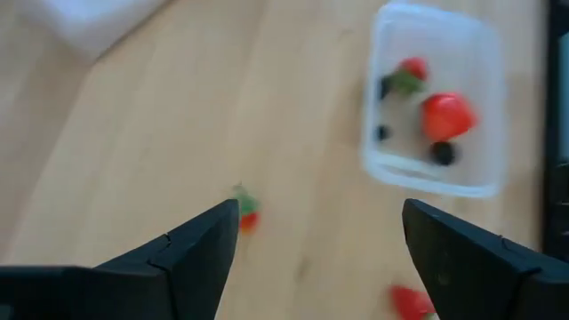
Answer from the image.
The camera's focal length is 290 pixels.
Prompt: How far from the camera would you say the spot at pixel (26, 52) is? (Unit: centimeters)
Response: 26.4 centimeters.

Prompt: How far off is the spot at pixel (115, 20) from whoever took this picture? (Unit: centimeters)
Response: 27.2 centimeters.

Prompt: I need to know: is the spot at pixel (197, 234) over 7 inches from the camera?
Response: No.

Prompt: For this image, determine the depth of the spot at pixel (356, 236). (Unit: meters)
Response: 0.278 meters.

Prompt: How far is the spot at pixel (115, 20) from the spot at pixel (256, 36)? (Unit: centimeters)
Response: 13.6 centimeters.

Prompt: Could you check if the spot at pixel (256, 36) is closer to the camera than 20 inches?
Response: Yes.

